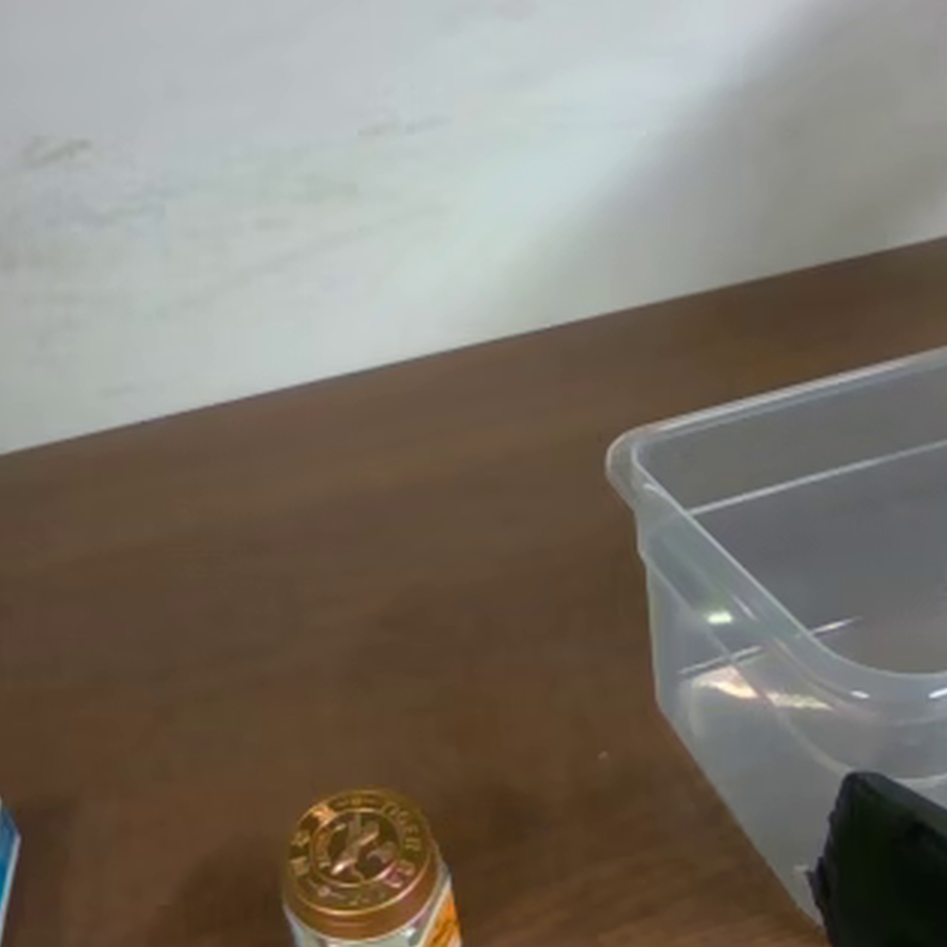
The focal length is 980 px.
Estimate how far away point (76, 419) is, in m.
0.619
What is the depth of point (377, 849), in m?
0.240
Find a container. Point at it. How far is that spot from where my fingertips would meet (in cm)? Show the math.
Where the fingertips would meet: at (352, 832), depth ≈ 9.5 cm
Container: at (368, 879), depth ≈ 23.6 cm
Ahead = object depth − fingertip depth = 23.6 − 9.5 = 14.1 cm
Right of the fingertips ≈ 0.2 cm
Down from the fingertips ≈ 6.1 cm
Straight-line distance = √(ahead² + right² + down²) = √(14.1² + 0.2² + 6.1²) = 15.4 cm
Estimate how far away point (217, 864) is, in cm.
31.0
